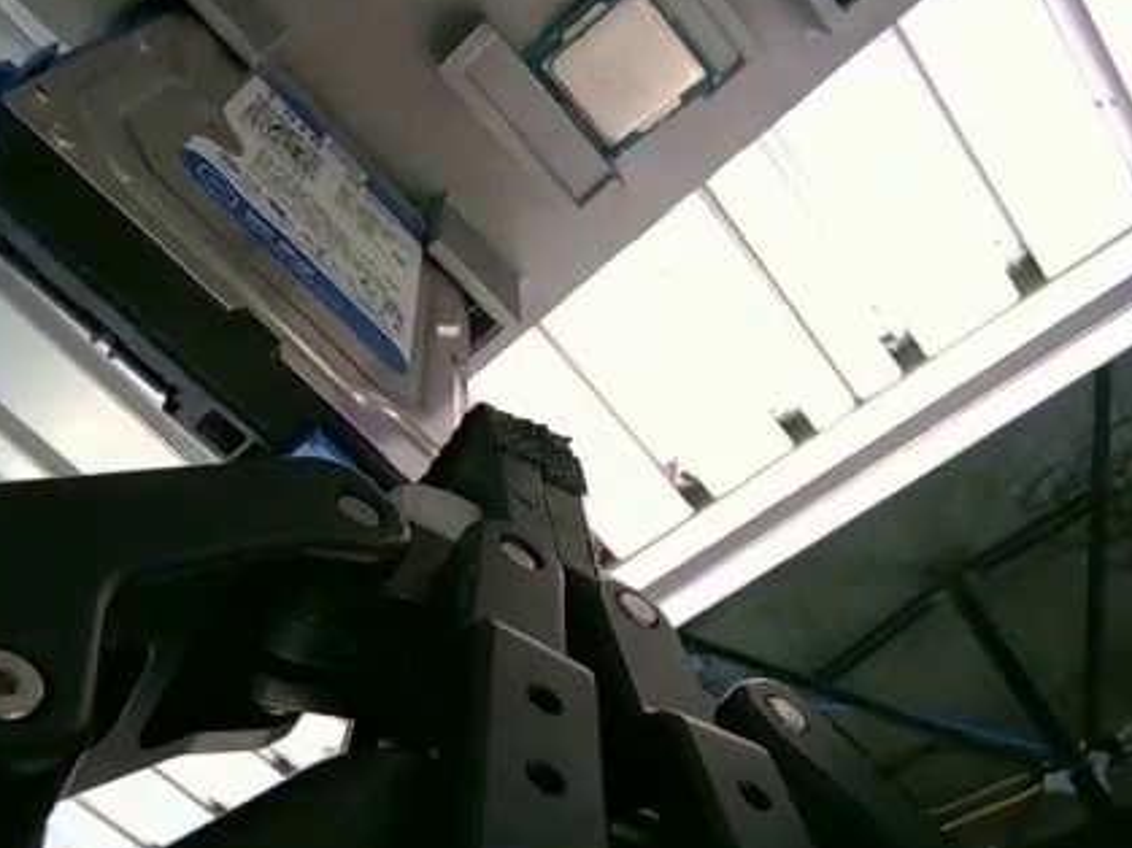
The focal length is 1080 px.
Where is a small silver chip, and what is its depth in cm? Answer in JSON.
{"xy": [625, 68], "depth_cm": 27.7}
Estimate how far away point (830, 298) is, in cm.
32.9
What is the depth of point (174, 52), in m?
0.22
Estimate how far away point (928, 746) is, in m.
1.49
